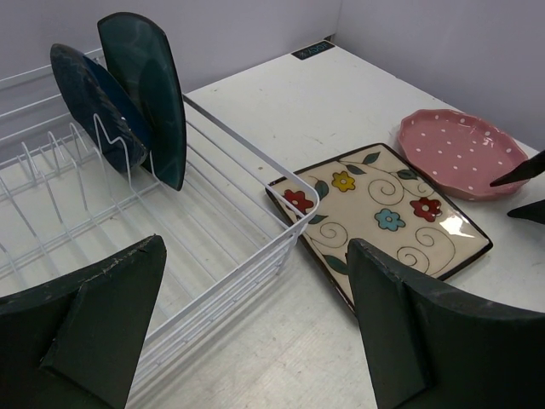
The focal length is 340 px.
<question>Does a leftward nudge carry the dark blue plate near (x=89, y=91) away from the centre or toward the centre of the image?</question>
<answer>away from the centre</answer>
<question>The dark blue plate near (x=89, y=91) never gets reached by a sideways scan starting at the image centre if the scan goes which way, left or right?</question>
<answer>right</answer>
